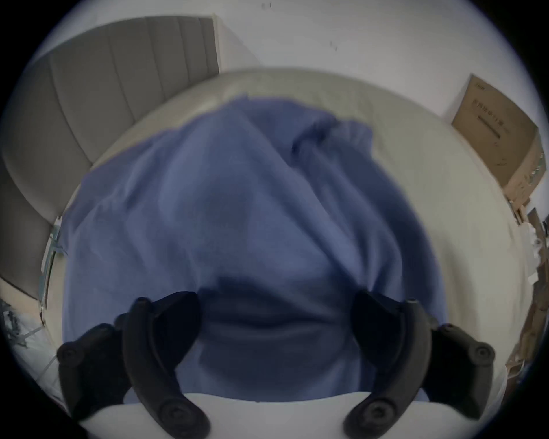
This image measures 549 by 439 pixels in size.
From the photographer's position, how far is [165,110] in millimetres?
242

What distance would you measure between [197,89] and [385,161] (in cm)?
45.6

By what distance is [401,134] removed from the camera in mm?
187

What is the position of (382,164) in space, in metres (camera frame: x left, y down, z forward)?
(-0.111, -0.057, 0.141)

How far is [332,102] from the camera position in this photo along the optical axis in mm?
226

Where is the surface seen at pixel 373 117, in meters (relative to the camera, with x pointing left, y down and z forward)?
(-0.164, -0.169, 0.206)

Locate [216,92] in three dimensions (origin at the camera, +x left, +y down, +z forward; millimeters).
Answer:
(122, -268, 265)

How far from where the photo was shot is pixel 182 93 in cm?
30.7

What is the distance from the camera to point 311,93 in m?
0.248

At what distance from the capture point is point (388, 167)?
0.456ft

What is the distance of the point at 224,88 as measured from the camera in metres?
0.280

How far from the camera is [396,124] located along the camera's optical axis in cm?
20.5

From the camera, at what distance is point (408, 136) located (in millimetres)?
187
